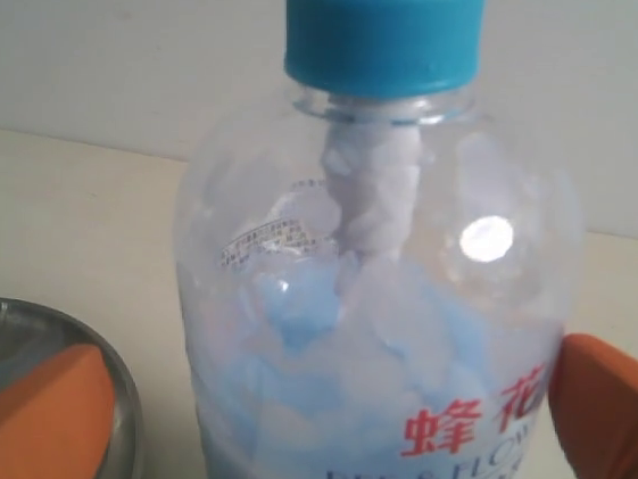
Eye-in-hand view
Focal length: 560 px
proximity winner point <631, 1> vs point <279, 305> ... Point <279, 305>.
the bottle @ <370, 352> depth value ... 8.7 cm.
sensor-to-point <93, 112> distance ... 48.9 cm.
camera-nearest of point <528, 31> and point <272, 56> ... Point <528, 31>.
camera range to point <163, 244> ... 37.3 cm.
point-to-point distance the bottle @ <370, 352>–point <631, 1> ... 30.6 cm.
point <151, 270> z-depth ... 35.0 cm.
